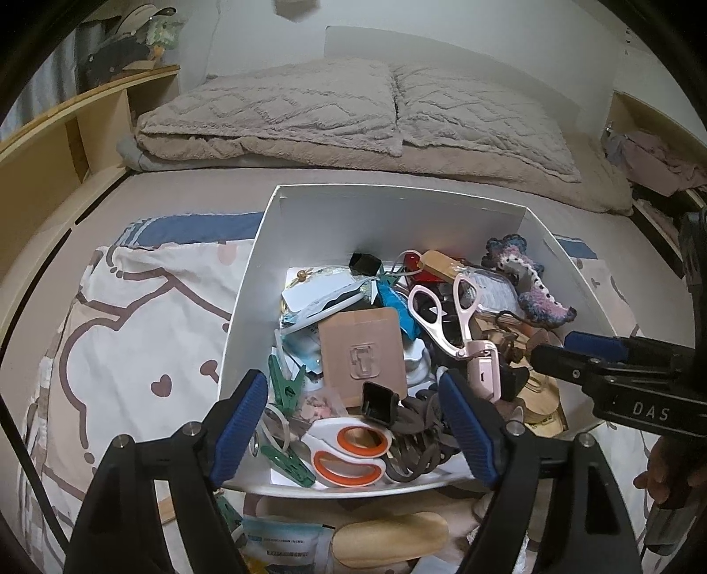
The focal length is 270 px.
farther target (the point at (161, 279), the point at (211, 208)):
point at (211, 208)
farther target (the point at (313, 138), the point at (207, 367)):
point at (313, 138)
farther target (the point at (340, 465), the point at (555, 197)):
point at (555, 197)
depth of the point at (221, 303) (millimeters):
286
